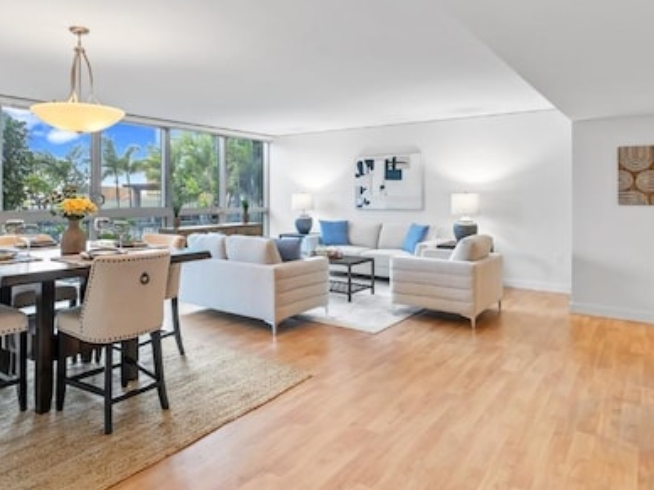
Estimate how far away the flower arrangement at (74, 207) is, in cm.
325.0
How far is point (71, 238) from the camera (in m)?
3.266
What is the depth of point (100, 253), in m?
3.281
